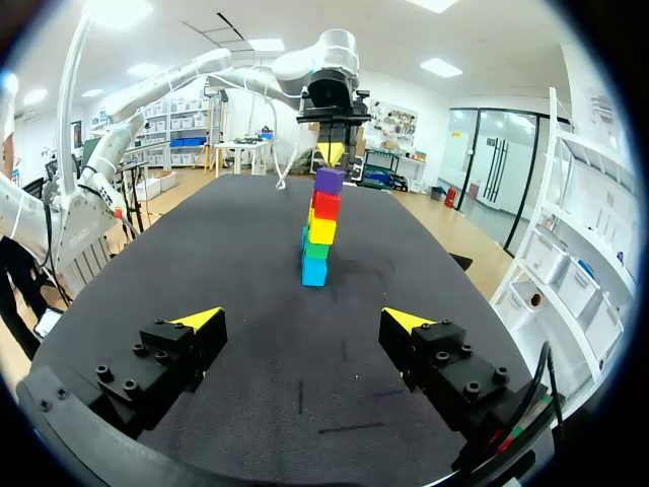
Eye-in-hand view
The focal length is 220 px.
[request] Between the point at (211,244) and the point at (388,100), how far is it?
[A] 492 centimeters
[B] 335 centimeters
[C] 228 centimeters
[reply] A
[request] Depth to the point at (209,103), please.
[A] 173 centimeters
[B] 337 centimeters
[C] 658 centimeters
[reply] B
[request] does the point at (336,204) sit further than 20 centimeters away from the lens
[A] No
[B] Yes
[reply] B
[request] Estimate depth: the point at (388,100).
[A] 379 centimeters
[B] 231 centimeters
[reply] A
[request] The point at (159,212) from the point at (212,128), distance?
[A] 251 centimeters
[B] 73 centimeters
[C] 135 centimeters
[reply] A
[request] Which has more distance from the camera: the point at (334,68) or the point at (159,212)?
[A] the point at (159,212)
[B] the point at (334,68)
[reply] A
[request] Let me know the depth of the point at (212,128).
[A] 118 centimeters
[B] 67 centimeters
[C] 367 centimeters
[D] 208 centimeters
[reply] C
